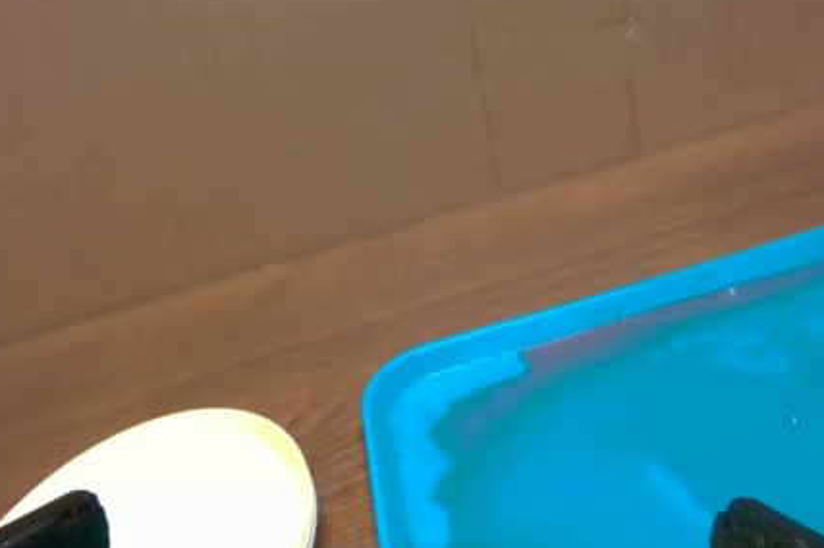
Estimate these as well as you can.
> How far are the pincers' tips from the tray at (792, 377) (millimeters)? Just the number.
301
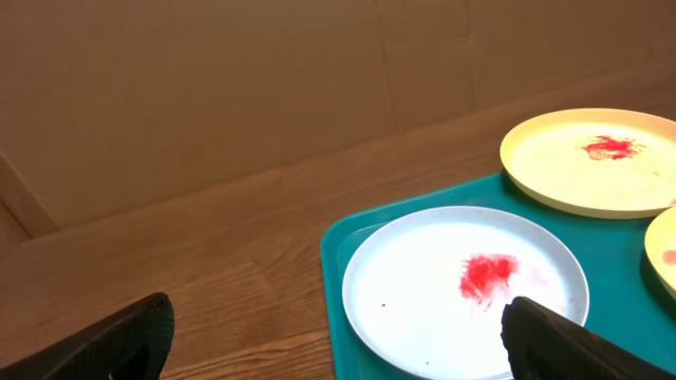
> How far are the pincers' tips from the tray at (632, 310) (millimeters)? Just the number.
258
